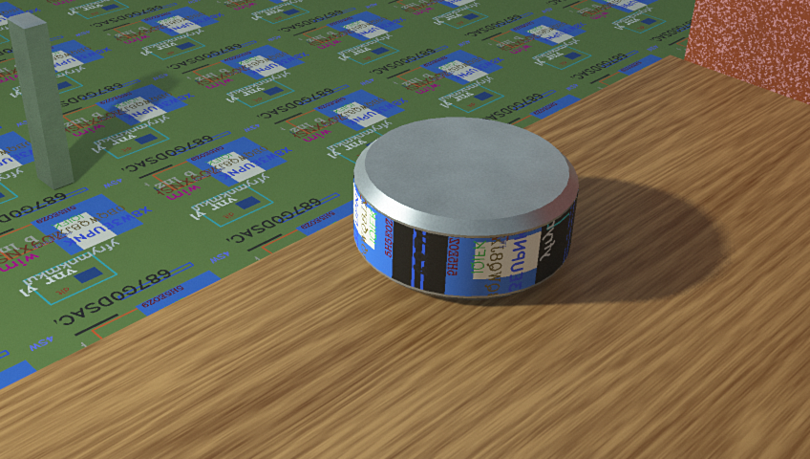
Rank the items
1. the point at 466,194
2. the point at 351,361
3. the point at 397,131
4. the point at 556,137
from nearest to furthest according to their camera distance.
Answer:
the point at 351,361 → the point at 466,194 → the point at 397,131 → the point at 556,137

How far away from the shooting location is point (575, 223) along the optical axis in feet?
1.377

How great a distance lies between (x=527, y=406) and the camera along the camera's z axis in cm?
32.8

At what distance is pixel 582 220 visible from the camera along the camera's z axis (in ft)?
1.383

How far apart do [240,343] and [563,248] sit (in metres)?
0.123

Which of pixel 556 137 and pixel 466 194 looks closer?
pixel 466 194

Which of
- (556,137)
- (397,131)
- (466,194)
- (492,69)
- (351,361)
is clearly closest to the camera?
(351,361)

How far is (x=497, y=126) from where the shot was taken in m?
0.413

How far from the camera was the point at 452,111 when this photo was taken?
2.078 m

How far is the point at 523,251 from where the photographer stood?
36.3 cm

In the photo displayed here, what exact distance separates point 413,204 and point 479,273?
0.034 m

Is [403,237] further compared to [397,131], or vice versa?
[397,131]

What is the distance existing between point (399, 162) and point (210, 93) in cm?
179.0

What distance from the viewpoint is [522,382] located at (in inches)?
13.30

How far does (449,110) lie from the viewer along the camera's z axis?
6.827ft

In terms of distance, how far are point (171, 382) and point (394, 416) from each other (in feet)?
0.242

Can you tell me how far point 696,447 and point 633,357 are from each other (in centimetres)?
4.3

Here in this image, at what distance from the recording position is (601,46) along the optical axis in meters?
2.377

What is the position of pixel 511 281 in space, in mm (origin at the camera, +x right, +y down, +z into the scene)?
(38, 19, 368)

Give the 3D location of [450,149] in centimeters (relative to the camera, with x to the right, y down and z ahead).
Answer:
(1.8, -3.1, 39.6)

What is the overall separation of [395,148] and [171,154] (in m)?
1.565

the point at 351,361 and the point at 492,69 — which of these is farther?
the point at 492,69

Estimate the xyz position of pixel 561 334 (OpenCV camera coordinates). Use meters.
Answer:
(0.055, 0.037, 0.360)
